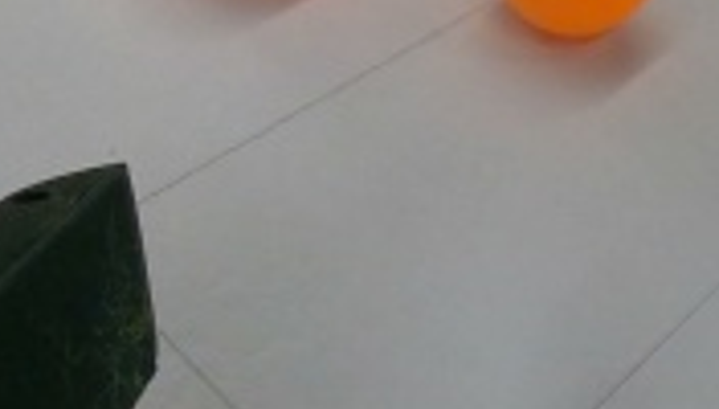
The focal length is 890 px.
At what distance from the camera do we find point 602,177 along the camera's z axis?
18.9 centimetres

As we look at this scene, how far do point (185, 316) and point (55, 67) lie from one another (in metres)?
0.077

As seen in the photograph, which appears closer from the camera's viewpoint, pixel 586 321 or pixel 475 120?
pixel 586 321

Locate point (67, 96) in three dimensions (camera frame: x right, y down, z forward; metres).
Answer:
(-0.062, -0.023, 0.202)

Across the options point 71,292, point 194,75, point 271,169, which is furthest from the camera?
point 194,75

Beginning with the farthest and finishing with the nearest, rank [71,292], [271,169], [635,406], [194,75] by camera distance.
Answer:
[194,75] > [271,169] > [635,406] > [71,292]

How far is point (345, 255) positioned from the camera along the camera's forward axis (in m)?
0.173

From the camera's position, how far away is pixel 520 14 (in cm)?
21.4

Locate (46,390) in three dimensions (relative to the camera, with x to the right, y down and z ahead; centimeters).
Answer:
(-2.6, 1.6, 7.9)

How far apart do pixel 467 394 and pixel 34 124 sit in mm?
108

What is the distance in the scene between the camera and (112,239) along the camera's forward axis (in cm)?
9.1

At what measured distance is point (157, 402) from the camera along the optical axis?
0.151m

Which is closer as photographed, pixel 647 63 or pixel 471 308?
pixel 471 308

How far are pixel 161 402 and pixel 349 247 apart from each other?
4.6cm

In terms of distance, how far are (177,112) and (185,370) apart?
0.066m

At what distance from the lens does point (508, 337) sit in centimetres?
16.0

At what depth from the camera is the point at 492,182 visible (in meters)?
0.187

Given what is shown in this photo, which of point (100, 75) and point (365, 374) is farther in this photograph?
point (100, 75)

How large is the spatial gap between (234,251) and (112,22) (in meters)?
0.077

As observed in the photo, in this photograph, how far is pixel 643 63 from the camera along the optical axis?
215 mm

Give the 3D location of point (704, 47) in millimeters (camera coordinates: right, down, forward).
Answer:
(88, -40, 220)

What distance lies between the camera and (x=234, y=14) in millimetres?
224
